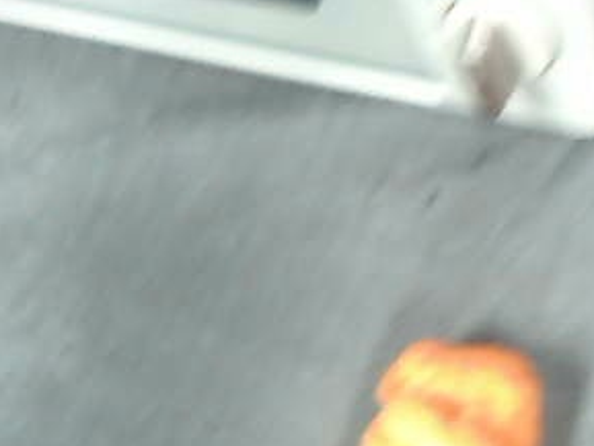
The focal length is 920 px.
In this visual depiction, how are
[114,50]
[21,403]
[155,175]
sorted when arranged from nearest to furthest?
[21,403] < [155,175] < [114,50]

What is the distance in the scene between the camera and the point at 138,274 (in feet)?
1.32

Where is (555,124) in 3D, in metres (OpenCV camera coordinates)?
(0.091, -0.036, 0.324)

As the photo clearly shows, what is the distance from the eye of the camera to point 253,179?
15.87 inches

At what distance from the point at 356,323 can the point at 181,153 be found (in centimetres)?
12.0

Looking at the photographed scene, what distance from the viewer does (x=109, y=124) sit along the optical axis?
445mm

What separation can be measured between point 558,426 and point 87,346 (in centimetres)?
19.6

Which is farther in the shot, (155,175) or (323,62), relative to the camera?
(155,175)

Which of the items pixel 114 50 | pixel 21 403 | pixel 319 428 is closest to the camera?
pixel 319 428

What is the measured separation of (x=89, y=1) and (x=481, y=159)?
0.583 ft

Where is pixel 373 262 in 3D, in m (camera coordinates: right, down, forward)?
(0.030, 0.015, 0.366)

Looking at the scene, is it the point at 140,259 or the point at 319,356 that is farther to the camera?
the point at 140,259

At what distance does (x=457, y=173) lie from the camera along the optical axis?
369 mm

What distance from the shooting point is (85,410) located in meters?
0.38

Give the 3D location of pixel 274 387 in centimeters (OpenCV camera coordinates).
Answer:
(-0.9, 6.3, 35.7)

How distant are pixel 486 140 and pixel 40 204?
201 millimetres

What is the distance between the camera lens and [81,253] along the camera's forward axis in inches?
16.47

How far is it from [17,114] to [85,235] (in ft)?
0.27

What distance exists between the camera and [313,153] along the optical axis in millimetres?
398

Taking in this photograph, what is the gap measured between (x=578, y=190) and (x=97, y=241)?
206mm

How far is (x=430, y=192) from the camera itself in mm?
370

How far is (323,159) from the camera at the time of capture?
0.40 meters

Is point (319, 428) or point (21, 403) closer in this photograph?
point (319, 428)
